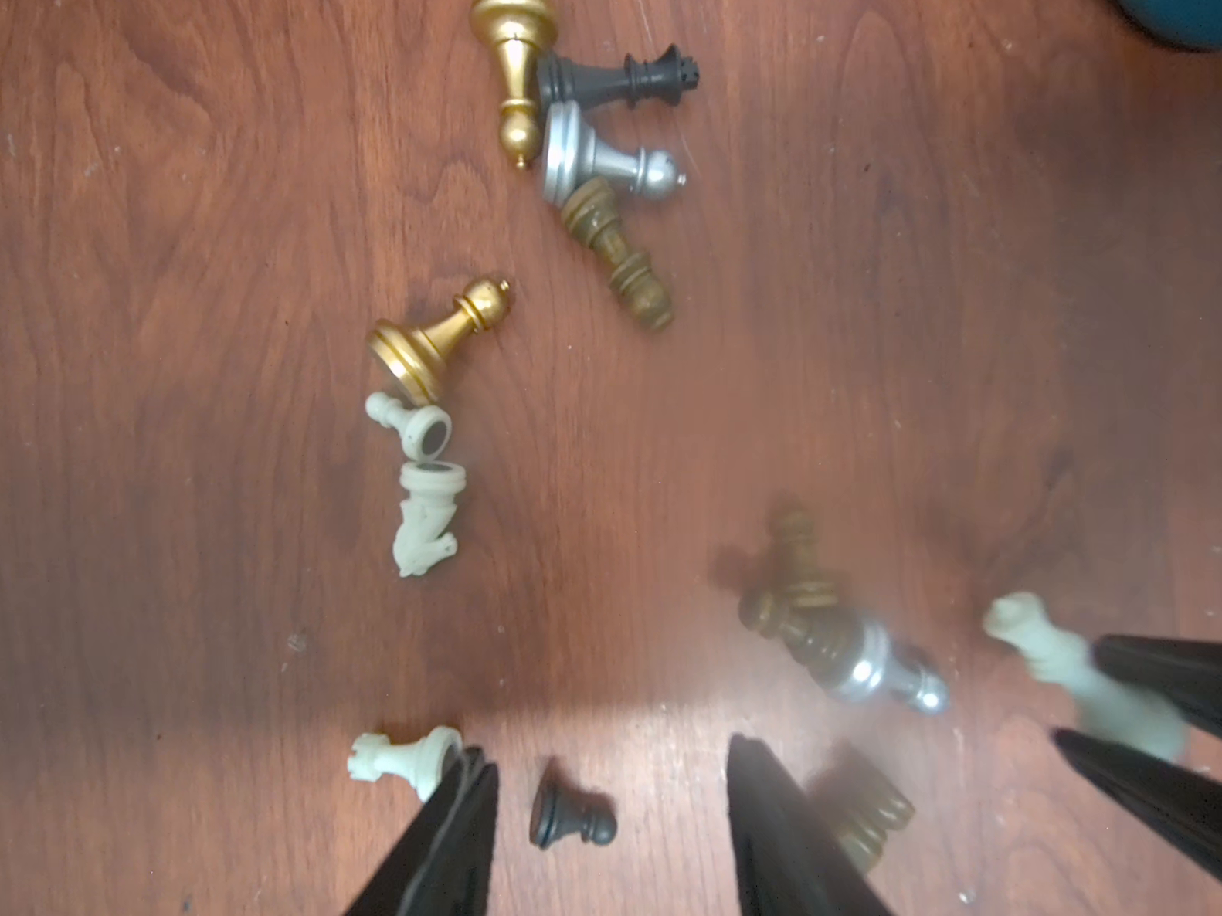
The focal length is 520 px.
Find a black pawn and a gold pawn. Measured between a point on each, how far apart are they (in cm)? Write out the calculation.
Black pawn: pixel (564, 811), depth ≈ 14.5 cm
Gold pawn: pixel (590, 212), depth ≈ 14.9 cm
Offset in the image plane ≈ 15.9 cm
Depth offset = 14.9 - 14.5 = 0.4 cm
Distance = √(offset in the image plane² + depth offset²) = √(15.9² + 0.4²) = 15.9 cm
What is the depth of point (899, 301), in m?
0.164
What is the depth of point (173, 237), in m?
0.162
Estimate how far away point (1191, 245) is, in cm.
16.5
